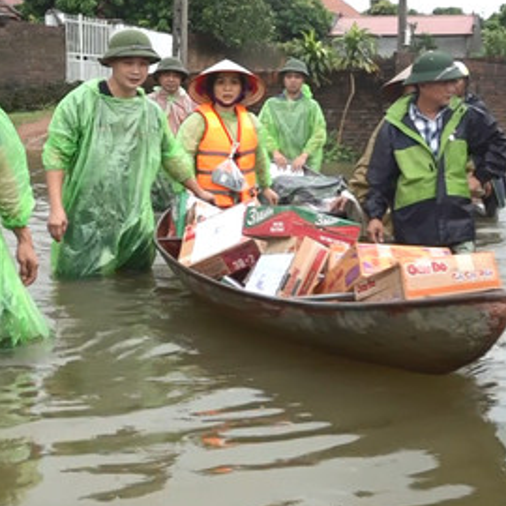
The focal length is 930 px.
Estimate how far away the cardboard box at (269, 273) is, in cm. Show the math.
Edge pixels: (279, 252), (262, 294)
Real span: about 23.9 cm
Apparent span = sqrt((279 - 262)^2 + (294 - 252)^2) = 45 px
Depth = focal length * real span / apparent span = 930 * 23.9 / 45 = 493.9 cm
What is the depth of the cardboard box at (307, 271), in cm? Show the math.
Edge pixels: (317, 241), (294, 297)
Real span: about 31.0 cm
Apparent span = sqrt((317 - 294)^2 + (297 - 241)^2) = 61 px
Depth = focal length * real span / apparent span = 930 * 31.0 / 61 = 472.6 cm
